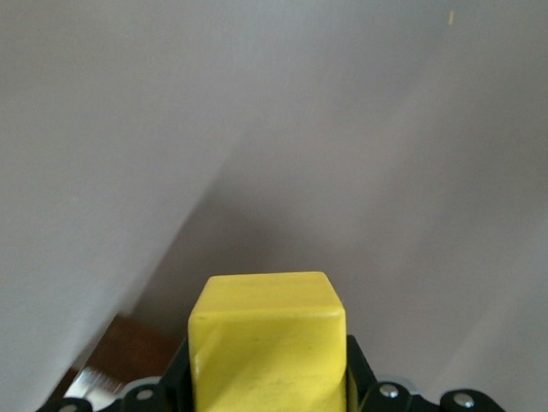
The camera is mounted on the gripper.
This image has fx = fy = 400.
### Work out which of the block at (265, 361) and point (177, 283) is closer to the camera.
block at (265, 361)

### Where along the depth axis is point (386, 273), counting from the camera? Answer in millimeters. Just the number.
435

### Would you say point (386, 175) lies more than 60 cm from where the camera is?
No

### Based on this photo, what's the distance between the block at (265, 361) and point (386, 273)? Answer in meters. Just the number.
0.339

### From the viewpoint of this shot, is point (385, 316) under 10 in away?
No

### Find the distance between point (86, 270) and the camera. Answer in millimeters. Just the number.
406

